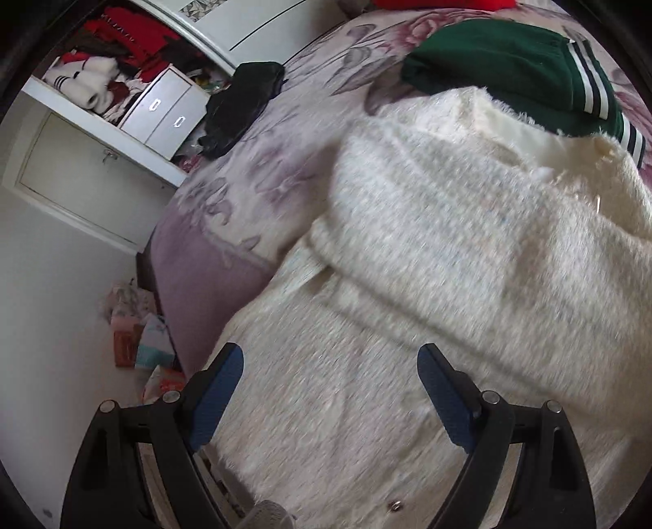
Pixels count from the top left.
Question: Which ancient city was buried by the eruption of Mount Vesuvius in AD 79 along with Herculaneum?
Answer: Pompeii

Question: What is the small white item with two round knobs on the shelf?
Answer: A small drawer unit

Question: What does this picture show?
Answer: A gripper is held over a fuzzy cream garment on a bed with floral bedding, with other clothes and storage furniture nearby.

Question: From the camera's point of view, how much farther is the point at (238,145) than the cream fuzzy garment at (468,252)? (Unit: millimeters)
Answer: 362

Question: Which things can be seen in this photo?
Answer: Bed, clothes, floral bedding, small drawers, cabinet, bags, gripper

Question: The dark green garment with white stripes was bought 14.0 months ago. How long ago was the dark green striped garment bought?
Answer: It was bought 14.0 months ago.

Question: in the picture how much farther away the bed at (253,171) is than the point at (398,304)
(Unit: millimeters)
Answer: 242

